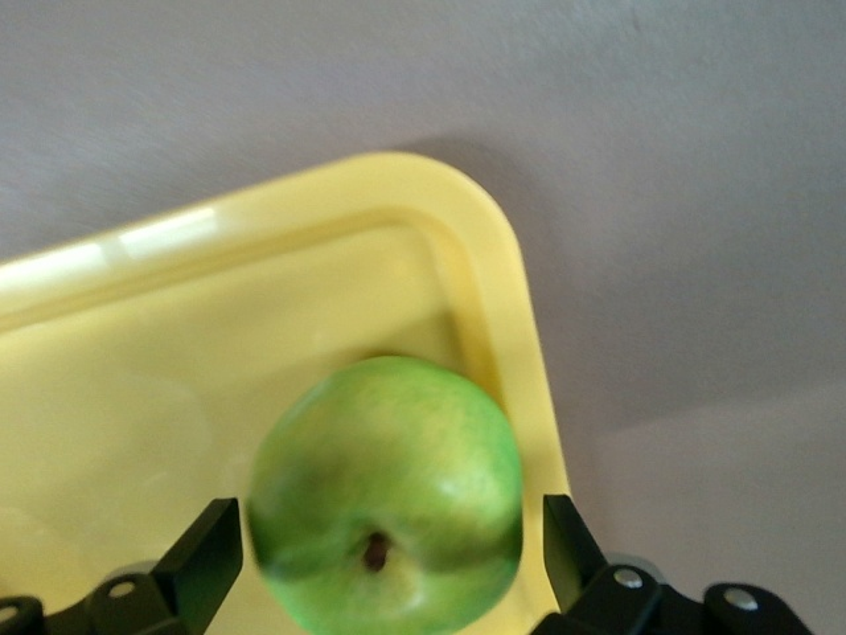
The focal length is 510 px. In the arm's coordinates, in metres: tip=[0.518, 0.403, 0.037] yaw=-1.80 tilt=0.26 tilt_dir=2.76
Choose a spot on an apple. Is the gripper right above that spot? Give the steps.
Apple: pixel (386, 496)
Where the gripper would land: (392, 505)
Error right in the picture ≈ 0.002 m
Error up in the picture ≈ 0.027 m
Picture right, in the arm's axes = (cos(yaw), sin(yaw)) = (cos(-1.80), sin(-1.80)) = (-0.227, -0.974)
Picture up, in the arm's axes = (-sin(yaw), cos(yaw)) = (0.974, -0.227)
Move = error right · picture right + error up · picture up = 0.002 · (-0.227, -0.974) + 0.027 · (0.974, -0.227) = (0.026, -0.008) m
Goal = tip + move = (0.518, 0.403) + (0.026, -0.008) = (0.544, 0.395) m
Distance to move = √(0.026² + (-0.008)²) = 0.027 m
Lined up (within 0.02 m)? 0.027 ≥ 0.02, so no
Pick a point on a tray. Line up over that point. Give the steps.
Tray: pixel (160, 338)
Where the gripper would land: (392, 505)
Error right in the picture ≈ -0.082 m
Error up in the picture ≈ 0.046 m
Picture right, in the arm's axes = (cos(yaw), sin(yaw)) = (cos(-1.80), sin(-1.80)) = (-0.227, -0.974)
Picture up, in the arm's axes = (-sin(yaw), cos(yaw)) = (0.974, -0.227)
Move = error right · picture right + error up · picture up = -0.082 · (-0.227, -0.974) + 0.046 · (0.974, -0.227) = (0.063, 0.069) m
Goal = tip + move = (0.518, 0.403) + (0.063, 0.069) = (0.581, 0.472) m
Distance to move = √(0.063² + 0.069²) = 0.093 m
Lined up to begin with (within 0.02 m)? 0.093 ≥ 0.02, so no
